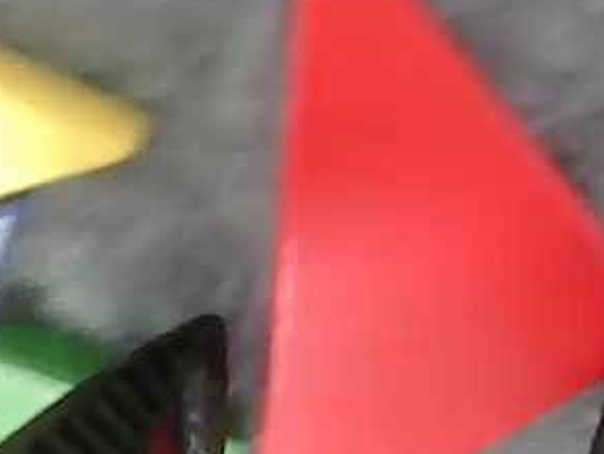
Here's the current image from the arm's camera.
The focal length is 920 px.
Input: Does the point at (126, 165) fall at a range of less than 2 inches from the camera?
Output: No
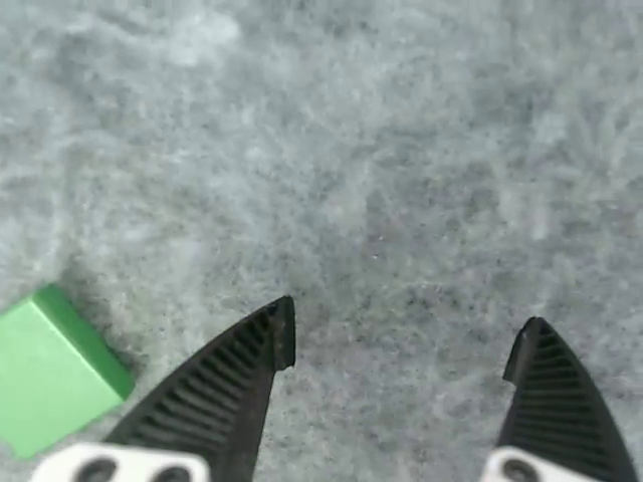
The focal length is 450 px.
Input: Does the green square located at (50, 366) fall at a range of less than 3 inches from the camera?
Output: No
